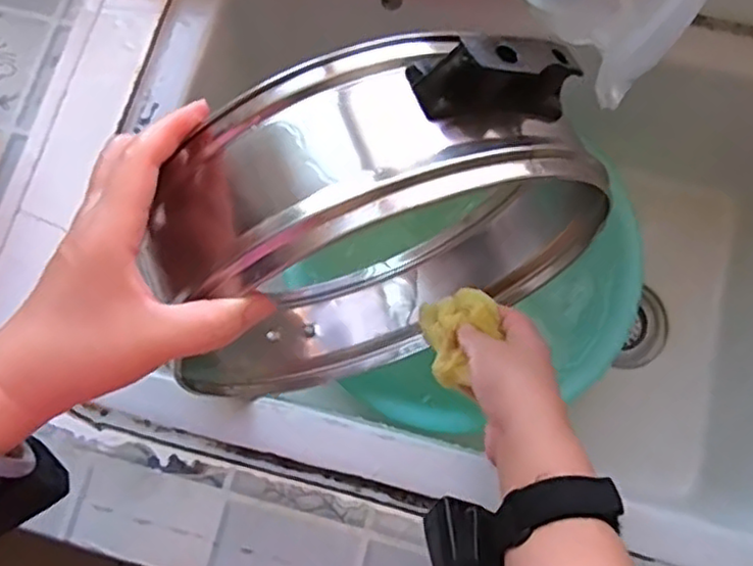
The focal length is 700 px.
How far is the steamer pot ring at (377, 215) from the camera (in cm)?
43.9
